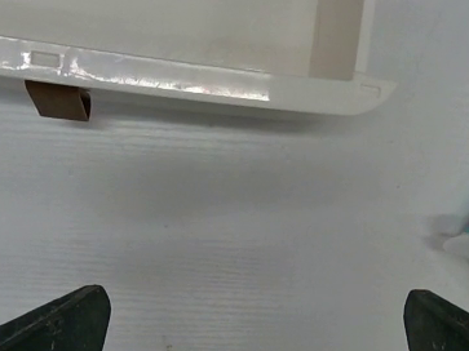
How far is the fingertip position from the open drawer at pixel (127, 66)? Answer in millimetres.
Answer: 100mm
